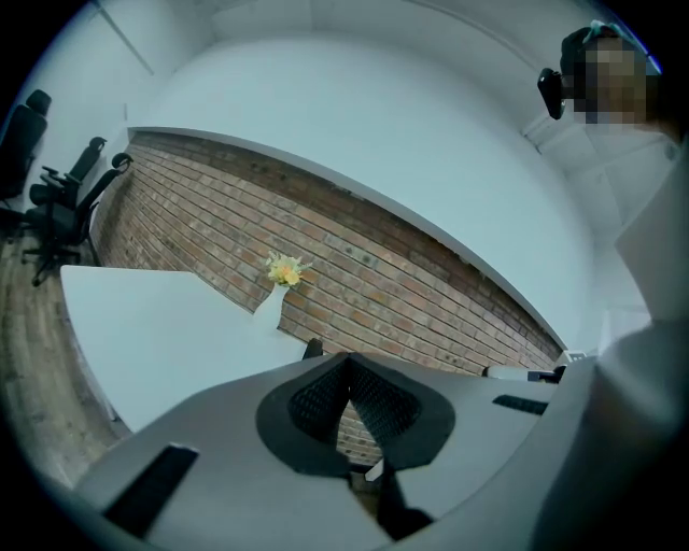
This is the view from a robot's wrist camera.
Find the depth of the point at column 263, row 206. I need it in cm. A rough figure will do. roughly 66 centimetres
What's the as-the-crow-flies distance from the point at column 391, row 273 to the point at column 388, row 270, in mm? roughly 20 millimetres
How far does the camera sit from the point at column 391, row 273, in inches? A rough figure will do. roughly 27 inches
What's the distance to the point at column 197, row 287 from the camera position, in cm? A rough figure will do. roughly 55 centimetres
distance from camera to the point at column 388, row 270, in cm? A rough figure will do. roughly 68 centimetres
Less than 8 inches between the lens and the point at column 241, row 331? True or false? false
